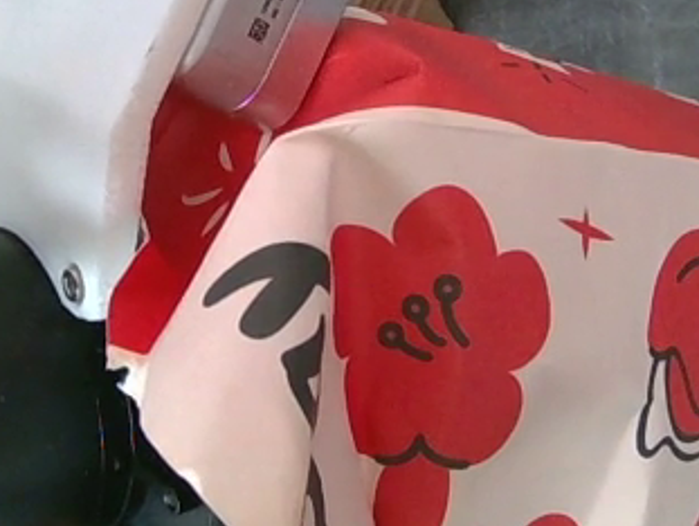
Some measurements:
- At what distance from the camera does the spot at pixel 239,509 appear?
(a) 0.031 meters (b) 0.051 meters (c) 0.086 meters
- c
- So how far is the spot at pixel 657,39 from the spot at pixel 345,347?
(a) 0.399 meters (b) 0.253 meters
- b
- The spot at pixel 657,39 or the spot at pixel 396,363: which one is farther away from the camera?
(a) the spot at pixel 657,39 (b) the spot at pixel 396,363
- a
